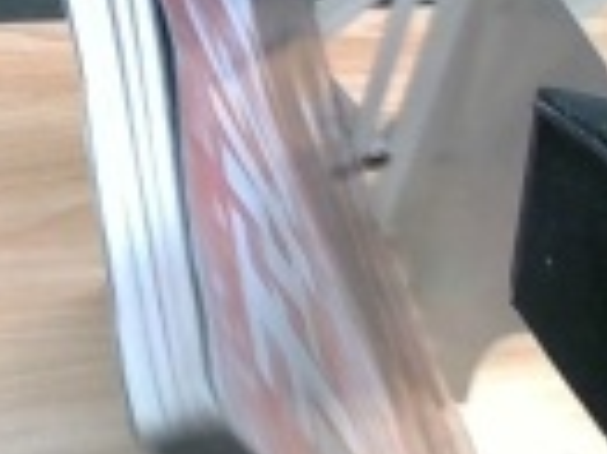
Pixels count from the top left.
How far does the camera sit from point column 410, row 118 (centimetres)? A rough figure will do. approx. 33 cm
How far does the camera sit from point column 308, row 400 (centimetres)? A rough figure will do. approx. 11 cm
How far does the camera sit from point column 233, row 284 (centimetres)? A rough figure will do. approx. 9 cm
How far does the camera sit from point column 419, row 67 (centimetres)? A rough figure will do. approx. 32 cm
